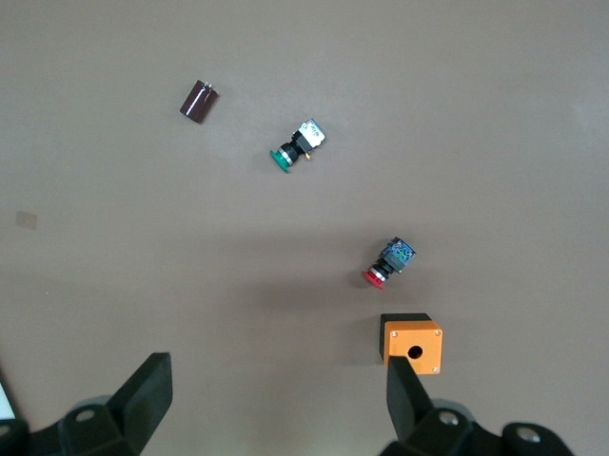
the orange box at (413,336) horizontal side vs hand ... Right
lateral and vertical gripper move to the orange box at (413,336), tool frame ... 6.6 in right, 5.4 in down
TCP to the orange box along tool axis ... 13.9 in
